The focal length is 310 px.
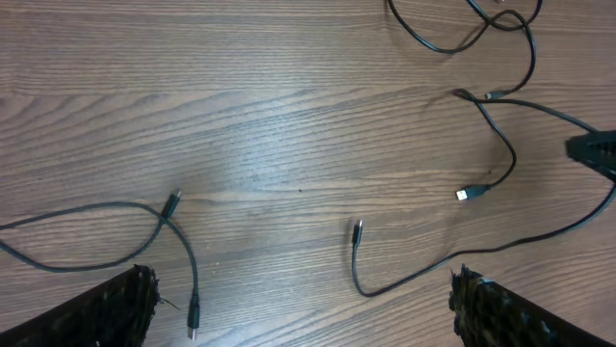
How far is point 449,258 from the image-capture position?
17.84 inches

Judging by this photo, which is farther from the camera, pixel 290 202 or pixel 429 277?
pixel 429 277

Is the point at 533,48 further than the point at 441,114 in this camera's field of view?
Yes

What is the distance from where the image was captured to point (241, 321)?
1.232 feet

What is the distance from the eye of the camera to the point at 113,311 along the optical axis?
0.08 meters

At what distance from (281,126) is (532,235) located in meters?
0.43

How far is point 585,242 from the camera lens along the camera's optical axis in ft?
1.72

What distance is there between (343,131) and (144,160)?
0.24 m

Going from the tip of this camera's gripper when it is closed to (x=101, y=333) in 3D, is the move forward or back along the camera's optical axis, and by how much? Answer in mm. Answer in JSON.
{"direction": "back", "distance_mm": 20}

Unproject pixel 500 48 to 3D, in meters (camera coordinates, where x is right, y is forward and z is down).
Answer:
(0.301, 0.486, -0.196)

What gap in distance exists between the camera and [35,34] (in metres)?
0.33

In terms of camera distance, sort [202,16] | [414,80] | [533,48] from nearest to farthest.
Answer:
1. [202,16]
2. [414,80]
3. [533,48]

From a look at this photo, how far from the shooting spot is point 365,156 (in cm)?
42.2

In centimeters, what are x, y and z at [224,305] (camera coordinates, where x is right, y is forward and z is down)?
(-10.0, 37.1, 15.6)

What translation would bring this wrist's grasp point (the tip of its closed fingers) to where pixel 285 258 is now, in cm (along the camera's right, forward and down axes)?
(-2.9, 29.6, 7.2)

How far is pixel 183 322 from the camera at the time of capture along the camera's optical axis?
359 mm

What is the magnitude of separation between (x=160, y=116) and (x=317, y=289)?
284 mm

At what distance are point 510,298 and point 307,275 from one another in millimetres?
342

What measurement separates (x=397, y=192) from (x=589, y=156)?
205mm

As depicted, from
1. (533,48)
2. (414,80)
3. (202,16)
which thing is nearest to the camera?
(202,16)

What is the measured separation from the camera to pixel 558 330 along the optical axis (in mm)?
61

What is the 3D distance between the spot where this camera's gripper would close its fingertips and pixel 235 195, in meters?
0.29

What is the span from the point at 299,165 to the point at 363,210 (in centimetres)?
10.6

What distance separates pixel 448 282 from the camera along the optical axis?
1.483 ft

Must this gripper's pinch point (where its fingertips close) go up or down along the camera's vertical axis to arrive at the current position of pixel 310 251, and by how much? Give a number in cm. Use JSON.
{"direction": "down", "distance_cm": 6.5}

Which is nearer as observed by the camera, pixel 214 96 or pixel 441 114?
pixel 214 96

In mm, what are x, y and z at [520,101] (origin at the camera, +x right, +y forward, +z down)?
(336, 493, -115)
